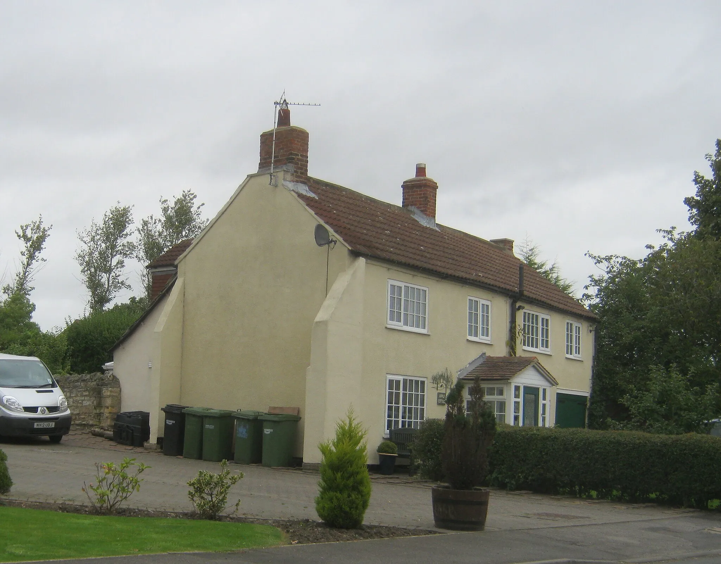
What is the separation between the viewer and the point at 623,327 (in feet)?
101

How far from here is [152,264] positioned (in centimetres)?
2938

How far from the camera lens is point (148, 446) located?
22547mm

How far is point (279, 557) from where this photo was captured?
8711 millimetres

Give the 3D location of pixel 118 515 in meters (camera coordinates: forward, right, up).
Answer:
(10.40, -2.99, -2.88)

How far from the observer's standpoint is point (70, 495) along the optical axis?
12156 millimetres

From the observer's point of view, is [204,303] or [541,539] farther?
[204,303]

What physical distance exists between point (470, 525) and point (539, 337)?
1650 cm

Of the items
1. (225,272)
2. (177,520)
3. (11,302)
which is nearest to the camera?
(177,520)

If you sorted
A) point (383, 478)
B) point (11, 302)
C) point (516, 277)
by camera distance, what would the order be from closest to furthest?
point (383, 478) < point (516, 277) < point (11, 302)

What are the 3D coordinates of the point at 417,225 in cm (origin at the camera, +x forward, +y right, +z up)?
(2555, 172, 170)

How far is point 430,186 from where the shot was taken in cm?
2727

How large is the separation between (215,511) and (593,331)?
77.1 feet

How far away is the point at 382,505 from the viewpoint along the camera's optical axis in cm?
1409

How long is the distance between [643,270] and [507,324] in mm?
9034

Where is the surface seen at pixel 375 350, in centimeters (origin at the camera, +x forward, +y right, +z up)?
(2069, 36, -167)

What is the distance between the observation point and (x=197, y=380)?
2295cm

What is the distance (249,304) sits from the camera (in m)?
22.2

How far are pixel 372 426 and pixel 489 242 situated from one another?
13.7 metres

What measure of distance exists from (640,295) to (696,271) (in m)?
6.56

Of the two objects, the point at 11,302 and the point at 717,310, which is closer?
the point at 717,310

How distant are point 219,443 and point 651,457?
990cm

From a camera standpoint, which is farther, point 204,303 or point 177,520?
point 204,303
